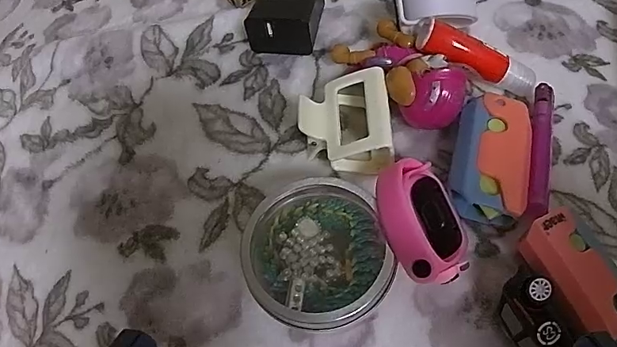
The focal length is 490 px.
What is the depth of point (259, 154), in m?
0.273
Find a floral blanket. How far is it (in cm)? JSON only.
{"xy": [48, 161], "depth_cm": 28.0}
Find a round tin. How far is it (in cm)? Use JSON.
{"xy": [317, 261], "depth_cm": 21.6}
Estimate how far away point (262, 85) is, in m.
0.297
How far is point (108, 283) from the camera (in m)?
0.241
